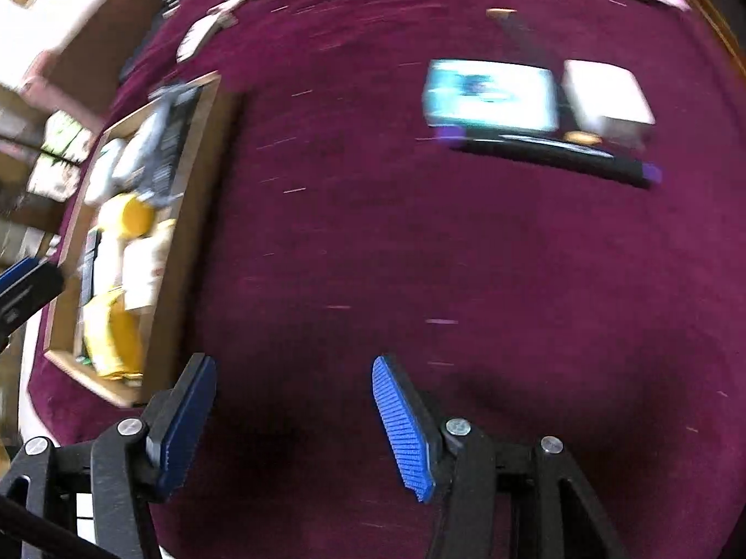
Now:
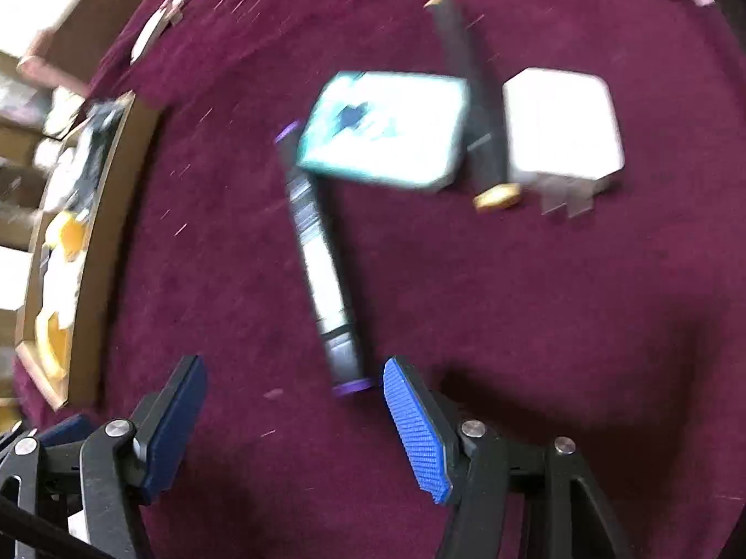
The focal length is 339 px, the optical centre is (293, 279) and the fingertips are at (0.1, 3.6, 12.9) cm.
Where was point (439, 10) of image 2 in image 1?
[503, 18]
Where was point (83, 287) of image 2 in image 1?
[170, 259]
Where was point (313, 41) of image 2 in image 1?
[395, 39]
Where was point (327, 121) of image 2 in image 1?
[452, 88]
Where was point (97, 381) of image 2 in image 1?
[172, 366]
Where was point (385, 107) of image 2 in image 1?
[493, 78]
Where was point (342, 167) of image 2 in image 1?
[474, 121]
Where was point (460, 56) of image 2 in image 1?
[532, 51]
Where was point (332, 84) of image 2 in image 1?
[438, 66]
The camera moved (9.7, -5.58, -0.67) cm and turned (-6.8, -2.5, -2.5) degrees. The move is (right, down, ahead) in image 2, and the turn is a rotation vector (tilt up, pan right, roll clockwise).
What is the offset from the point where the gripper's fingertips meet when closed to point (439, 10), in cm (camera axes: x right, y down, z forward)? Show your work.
Same point in image 1: (503, 18)
Lens distortion: too large to triangulate
Estimated depth ≈ 14.0 cm
Right of the camera ≈ 8.8 cm
Down from the camera ≈ -16.2 cm
Offset = (right, down, depth) − fingertips = (8.8, -16.2, 14.0) − (0.1, 3.6, 12.9) = (8.7, -19.8, 1.1) cm
Between the fingers? no
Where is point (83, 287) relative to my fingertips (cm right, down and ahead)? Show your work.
Same point in image 1: (170, 259)
Lens distortion: too large to triangulate
Estimated depth ≈ 25.1 cm
Right of the camera ≈ -18.0 cm
Down from the camera ≈ 0.7 cm
Offset = (right, down, depth) − fingertips = (-18.0, 0.7, 25.1) − (0.1, 3.6, 12.9) = (-18.1, -2.9, 12.2) cm
Between the fingers? no
